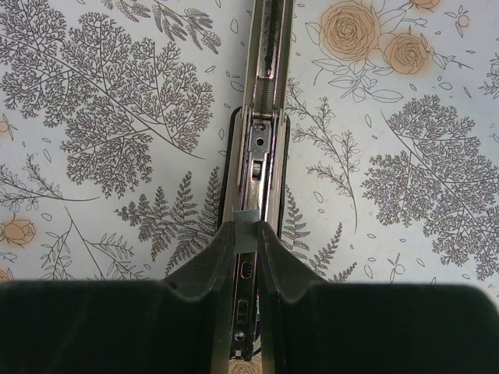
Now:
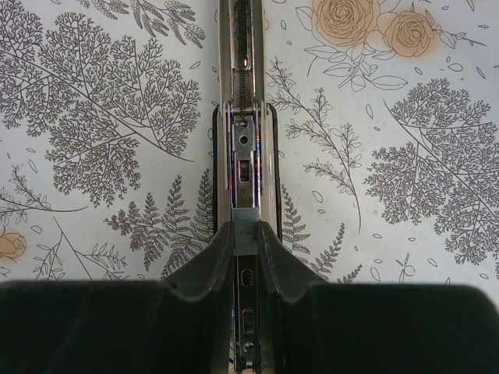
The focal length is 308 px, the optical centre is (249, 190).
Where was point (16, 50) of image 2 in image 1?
[39, 44]
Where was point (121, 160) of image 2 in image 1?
[134, 153]
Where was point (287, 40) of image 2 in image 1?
[296, 51]
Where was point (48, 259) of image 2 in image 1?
[56, 247]
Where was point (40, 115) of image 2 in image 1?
[58, 107]
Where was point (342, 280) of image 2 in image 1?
[338, 277]
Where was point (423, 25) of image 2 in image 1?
[418, 46]
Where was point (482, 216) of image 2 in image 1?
[465, 221]
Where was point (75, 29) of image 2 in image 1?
[97, 28]
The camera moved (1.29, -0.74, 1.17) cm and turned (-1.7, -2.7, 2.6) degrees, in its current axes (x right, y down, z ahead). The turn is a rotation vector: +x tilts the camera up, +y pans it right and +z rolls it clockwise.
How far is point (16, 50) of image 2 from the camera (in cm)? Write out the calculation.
Match in image 1: (39, 44)
Lens distortion: small
With the camera's turn undone = (39, 44) rotated by (1.7, 2.7, -2.6) degrees = (50, 47)
Shift in x = 50 - 16 = 34 px
Pixels from centre = 50 - 249 = -199 px
Depth = (focal length × move right - pixels from centre × move ahead) / shift = (308 × 1.29 - (-199) × 1.17) / 34 = (397.32 - (-232.83)) / 34 = 630.15 / 34 = 18.5 cm
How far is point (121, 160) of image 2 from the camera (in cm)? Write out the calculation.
Match in image 1: (134, 153)
Lens distortion: small
With the camera's turn undone = (134, 153) rotated by (1.7, 2.7, -2.6) degrees = (148, 149)
Shift in x = 148 - 121 = 27 px
Pixels from centre = 148 - 249 = -101 px
Depth = (focal length × move right - pixels from centre × move ahead) / shift = (308 × 1.29 - (-101) × 1.17) / 27 = (397.32 - (-118.17)) / 27 = 515.49 / 27 = 19.1 cm
